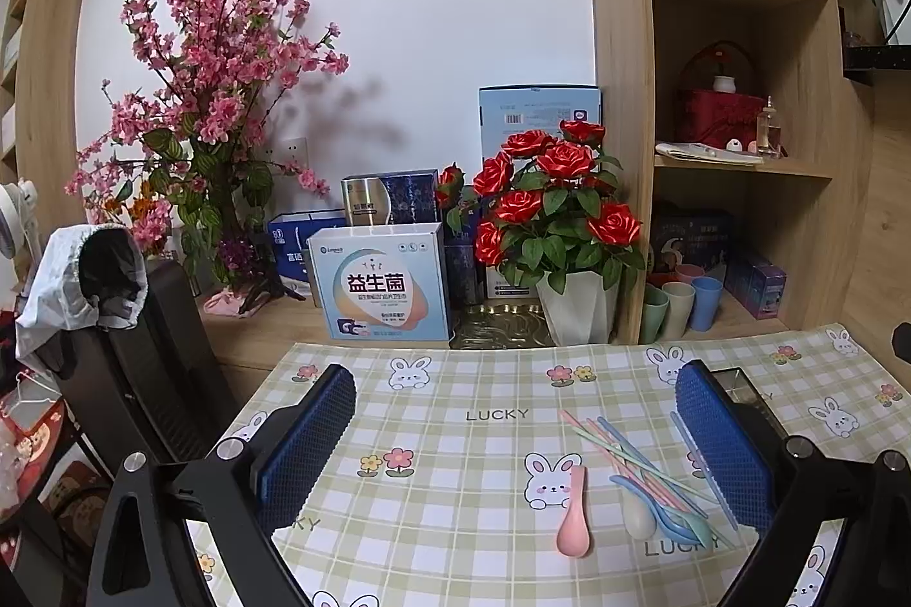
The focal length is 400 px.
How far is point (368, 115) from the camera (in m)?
0.919
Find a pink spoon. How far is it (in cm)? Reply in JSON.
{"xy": [574, 537], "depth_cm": 34.8}
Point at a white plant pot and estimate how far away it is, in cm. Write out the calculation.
Position in the image: (578, 315)
Endpoints: (543, 311), (615, 306)
Apparent size = √((615 − 543)² + (311 − 306)²) = 72 px
Real size ≈ 13.1 cm
Distance = focal length × real size / apparent size = 400 × 13.1 / 72 = 72.8 cm
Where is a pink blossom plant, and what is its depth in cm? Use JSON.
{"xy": [237, 50], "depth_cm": 69.7}
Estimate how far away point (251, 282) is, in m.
0.934
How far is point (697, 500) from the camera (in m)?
0.372
